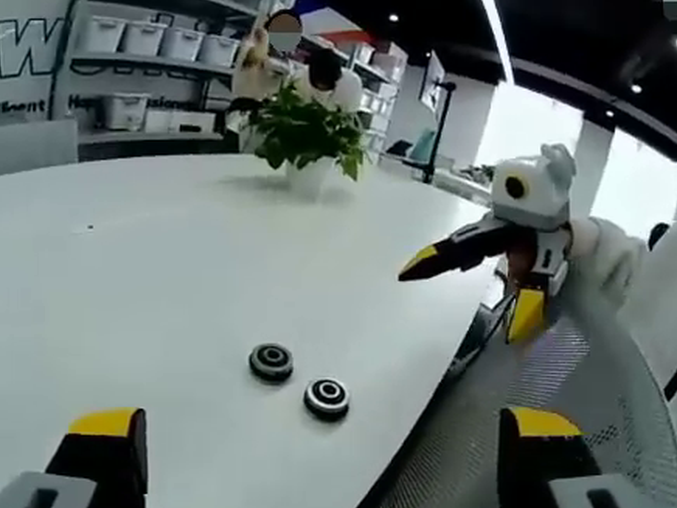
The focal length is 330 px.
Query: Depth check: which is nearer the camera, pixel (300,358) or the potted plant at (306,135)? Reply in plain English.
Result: The nearer one is pixel (300,358).
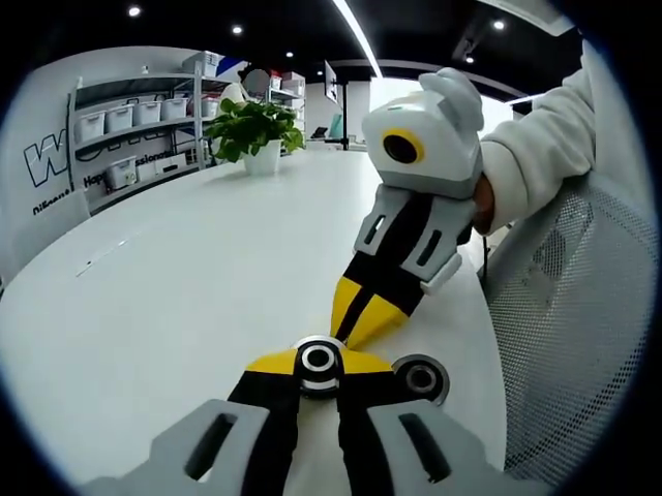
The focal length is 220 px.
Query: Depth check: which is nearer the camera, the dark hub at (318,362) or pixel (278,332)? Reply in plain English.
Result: The nearer one is the dark hub at (318,362).
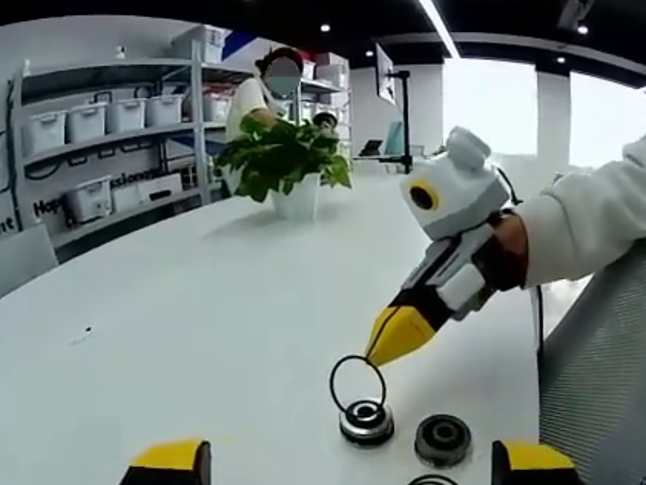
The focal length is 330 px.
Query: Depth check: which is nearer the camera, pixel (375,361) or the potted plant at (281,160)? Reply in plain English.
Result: The nearer one is pixel (375,361).
